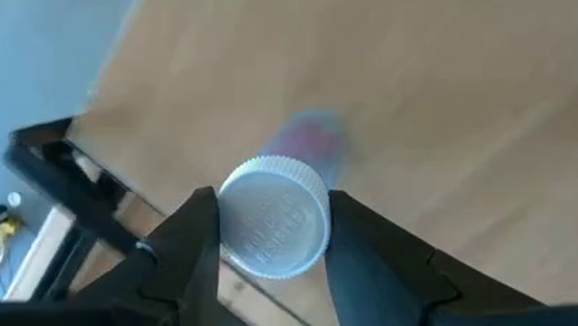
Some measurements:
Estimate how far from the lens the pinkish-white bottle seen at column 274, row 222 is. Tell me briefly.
Roughly 3.9 inches from the viewpoint.
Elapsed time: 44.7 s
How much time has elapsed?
The elapsed time is 44.7 seconds.
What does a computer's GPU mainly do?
A GPU mainly handles graphics and other highly parallel calculations.
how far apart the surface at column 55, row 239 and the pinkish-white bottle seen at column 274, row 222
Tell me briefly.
approx 12.7 inches
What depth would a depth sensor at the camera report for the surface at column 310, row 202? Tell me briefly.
Close to 3.9 inches.
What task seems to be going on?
The gripper seems to be picking up or placing a small bottle by its white cap.
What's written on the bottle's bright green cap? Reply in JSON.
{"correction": "The cap is white, not bright green.", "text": "There is raised lettering, but it is too blurry to read."}
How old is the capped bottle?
I can't tell the bottle's age from the photo.
